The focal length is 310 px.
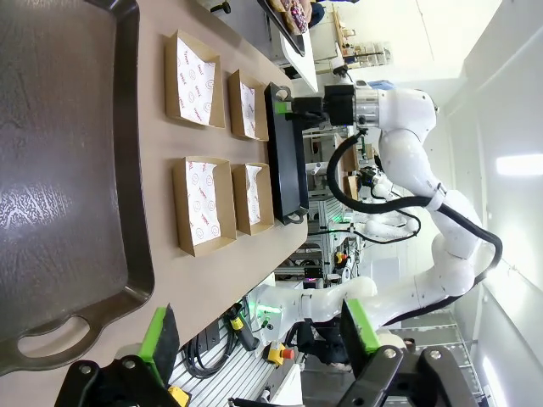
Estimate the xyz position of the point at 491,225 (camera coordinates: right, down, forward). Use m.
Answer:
(2.687, 0.183, 2.976)

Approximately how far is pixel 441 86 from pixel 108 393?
190.54 inches

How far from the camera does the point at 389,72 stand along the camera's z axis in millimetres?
3983

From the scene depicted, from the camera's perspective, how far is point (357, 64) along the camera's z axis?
4.126m

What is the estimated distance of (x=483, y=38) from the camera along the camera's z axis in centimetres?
241.9

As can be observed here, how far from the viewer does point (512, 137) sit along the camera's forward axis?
2302 mm

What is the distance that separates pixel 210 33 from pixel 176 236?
1.406 ft

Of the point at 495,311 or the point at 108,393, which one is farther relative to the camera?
the point at 495,311

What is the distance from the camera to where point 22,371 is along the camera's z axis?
185 millimetres

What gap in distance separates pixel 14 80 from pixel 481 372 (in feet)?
15.275

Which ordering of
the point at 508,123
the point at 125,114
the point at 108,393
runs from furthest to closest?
the point at 508,123 > the point at 125,114 > the point at 108,393

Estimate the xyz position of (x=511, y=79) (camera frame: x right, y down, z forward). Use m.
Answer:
(2.364, -1.259, 2.089)

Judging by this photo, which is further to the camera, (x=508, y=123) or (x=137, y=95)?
(x=508, y=123)

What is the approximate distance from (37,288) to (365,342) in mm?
278

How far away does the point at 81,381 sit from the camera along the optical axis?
0.074m

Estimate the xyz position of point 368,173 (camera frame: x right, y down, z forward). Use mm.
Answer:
(950, -337, 2731)

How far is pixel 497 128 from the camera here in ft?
8.515

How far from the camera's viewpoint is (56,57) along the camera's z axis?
240 mm

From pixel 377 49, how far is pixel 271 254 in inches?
172.02

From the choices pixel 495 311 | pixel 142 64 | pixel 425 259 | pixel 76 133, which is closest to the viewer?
pixel 76 133

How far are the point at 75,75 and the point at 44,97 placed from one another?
0.163 feet

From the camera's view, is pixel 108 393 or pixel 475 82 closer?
pixel 108 393

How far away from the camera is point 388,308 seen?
79.7cm
